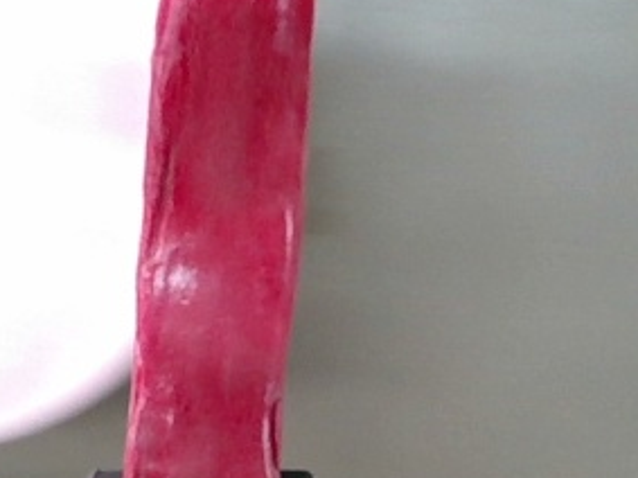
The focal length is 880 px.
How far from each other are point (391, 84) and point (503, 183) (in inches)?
1.97

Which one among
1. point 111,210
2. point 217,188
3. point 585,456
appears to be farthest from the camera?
point 585,456

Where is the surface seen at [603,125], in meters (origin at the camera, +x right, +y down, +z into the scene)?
(0.092, -0.037, 0.289)

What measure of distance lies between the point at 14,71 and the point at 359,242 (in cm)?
12.3

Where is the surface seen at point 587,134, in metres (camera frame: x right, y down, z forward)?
(0.087, -0.034, 0.289)

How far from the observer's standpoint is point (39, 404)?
0.27 m

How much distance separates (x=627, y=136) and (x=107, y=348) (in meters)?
0.18

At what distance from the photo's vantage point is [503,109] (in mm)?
285

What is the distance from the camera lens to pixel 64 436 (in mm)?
300

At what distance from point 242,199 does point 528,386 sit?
0.708ft

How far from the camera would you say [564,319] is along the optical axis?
12.01 inches

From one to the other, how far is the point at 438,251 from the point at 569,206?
4.5 cm

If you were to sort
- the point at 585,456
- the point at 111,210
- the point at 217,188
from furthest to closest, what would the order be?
the point at 585,456, the point at 111,210, the point at 217,188

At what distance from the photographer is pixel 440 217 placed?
0.959ft

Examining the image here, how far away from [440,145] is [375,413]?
0.314 feet

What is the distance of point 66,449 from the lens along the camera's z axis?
0.990 feet

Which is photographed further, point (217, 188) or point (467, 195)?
point (467, 195)

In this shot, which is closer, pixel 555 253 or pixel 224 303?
pixel 224 303

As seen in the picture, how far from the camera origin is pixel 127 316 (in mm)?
274

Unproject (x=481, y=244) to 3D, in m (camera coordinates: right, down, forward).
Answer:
(0.053, 0.001, 0.296)

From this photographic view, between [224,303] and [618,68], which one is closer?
[224,303]

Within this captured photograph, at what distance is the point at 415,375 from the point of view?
1.005ft

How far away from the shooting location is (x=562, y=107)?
11.26 inches
